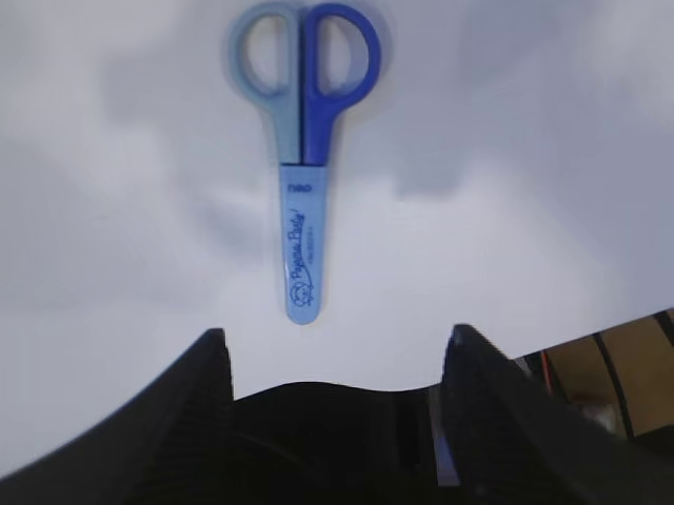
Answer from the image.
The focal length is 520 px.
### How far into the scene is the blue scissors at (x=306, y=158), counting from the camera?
188 mm

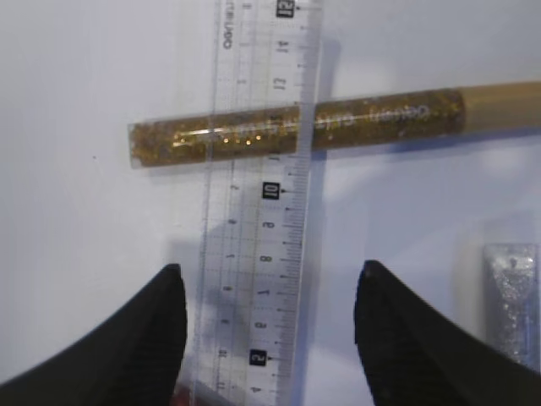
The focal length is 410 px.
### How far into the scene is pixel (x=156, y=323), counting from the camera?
92 mm

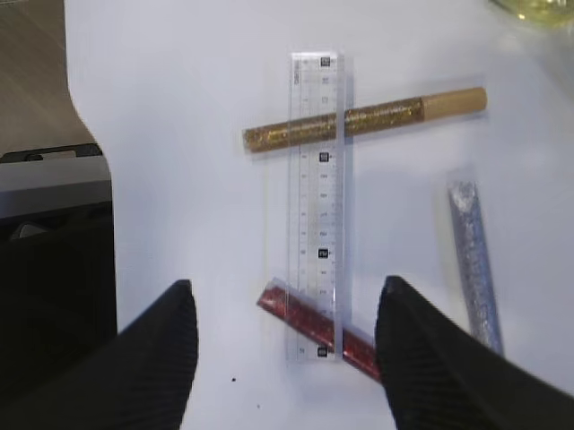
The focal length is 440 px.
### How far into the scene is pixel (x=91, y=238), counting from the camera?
594 mm

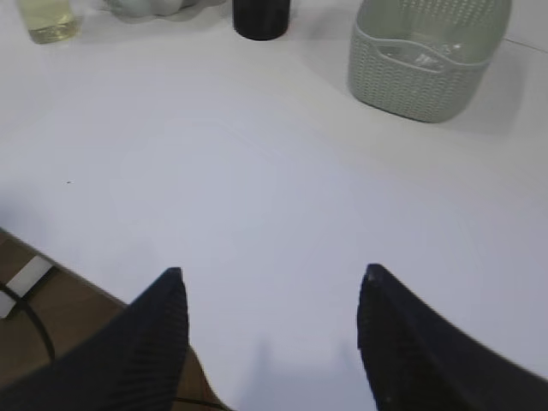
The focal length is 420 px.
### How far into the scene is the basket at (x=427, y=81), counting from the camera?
438 mm

